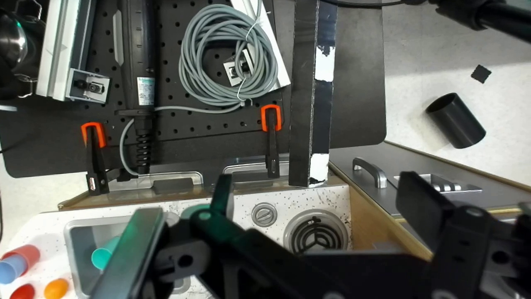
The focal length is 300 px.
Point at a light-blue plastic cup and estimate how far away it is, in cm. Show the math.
Position in the image: (13, 265)
Endpoints: (13, 254), (13, 280)
Size in the image = 280 - 254 = 26 px
Real size ~ 4.9 cm
Depth = focal length * real size / size in the image = 300 * 4.9 / 26 = 56.5 cm
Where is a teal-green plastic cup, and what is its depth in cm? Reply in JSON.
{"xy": [102, 254], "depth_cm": 64.7}
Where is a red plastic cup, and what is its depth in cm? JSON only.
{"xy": [28, 251], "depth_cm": 62.4}
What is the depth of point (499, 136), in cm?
119.6
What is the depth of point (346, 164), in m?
0.775
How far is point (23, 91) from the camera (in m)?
0.426
